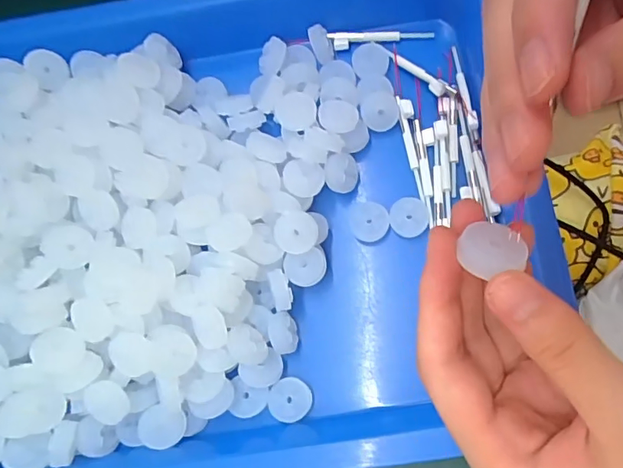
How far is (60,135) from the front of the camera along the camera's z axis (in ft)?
0.935

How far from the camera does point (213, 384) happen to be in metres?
0.242

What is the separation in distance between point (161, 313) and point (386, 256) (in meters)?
0.114

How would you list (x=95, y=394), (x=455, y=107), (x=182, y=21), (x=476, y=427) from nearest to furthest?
(x=476, y=427) → (x=95, y=394) → (x=455, y=107) → (x=182, y=21)

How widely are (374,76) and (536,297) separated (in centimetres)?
19.1

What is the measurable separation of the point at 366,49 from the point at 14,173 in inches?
7.79

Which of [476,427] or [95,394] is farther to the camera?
[95,394]

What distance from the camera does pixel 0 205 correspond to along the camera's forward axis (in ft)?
0.928

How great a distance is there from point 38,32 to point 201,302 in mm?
184

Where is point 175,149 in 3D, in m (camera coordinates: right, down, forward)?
(-0.067, -0.042, 0.274)

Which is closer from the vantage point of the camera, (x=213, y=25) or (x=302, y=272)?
(x=302, y=272)

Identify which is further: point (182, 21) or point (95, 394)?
point (182, 21)

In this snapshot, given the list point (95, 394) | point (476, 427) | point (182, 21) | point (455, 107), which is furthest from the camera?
point (182, 21)

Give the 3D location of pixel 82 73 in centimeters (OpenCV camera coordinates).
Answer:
(-12.3, -8.7, 30.8)

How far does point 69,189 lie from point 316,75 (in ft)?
0.463

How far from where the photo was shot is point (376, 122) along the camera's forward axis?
274 millimetres

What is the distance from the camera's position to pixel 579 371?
121 millimetres

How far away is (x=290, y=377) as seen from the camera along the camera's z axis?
0.811ft

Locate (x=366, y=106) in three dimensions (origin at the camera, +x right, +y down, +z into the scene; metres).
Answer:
(0.032, -0.070, 0.276)

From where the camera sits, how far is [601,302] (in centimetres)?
38.9

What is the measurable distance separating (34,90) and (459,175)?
0.236 metres

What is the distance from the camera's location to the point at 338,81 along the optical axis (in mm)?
279

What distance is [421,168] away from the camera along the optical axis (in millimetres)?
265
